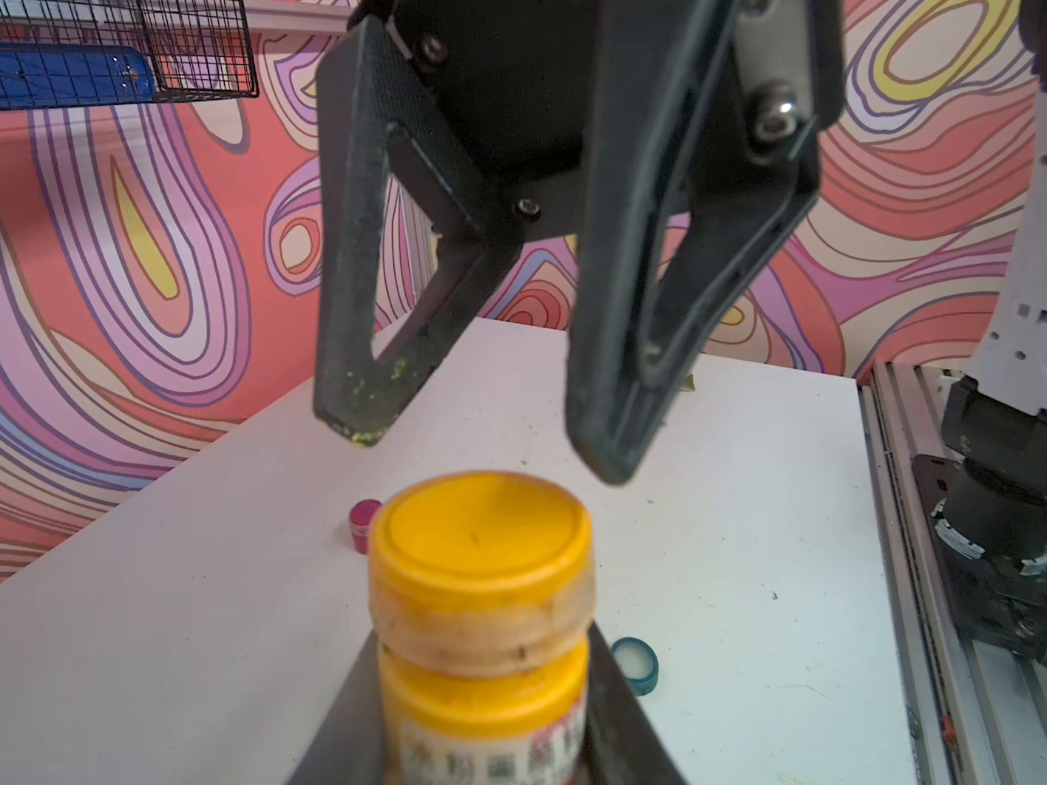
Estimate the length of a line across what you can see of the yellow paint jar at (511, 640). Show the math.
Real size ≈ 2.9 cm
Opposite edges: (381, 640), (586, 640)
Apparent size = 586 - 381 = 205 px
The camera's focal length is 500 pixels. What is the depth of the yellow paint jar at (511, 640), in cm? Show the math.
Distance from the camera = focal length * real size / apparent size = 500 * 2.9 / 205 = 7.1 cm
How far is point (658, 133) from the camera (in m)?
0.068
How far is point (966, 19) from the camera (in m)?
0.517
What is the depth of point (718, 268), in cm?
9.3
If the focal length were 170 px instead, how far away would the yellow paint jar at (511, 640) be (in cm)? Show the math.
Distance from the camera = focal length * real size / apparent size = 170 * 2.9 / 205 = 2.4 cm
